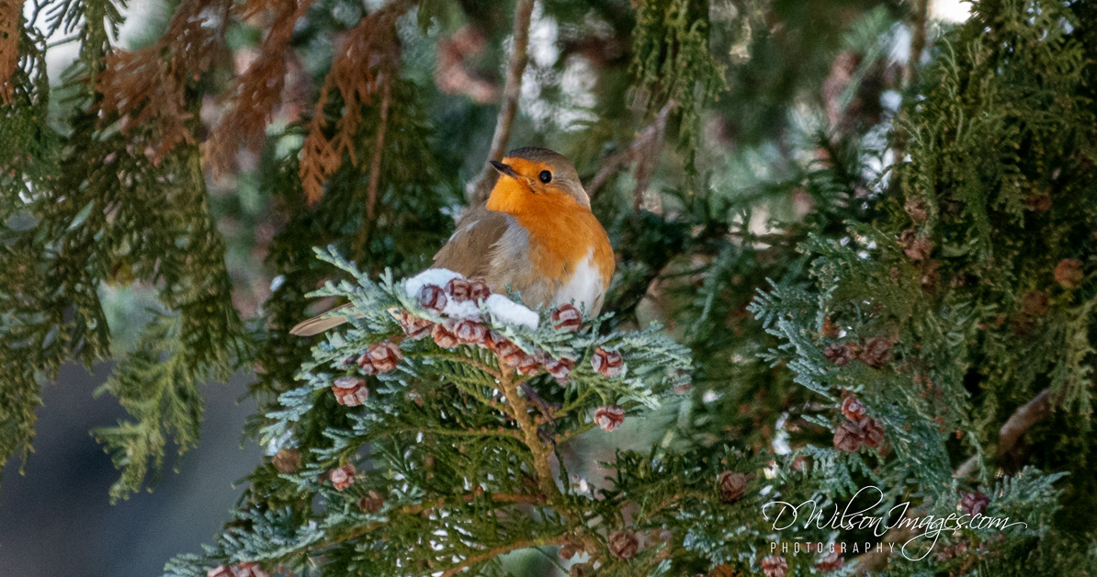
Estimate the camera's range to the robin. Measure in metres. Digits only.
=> 0.375
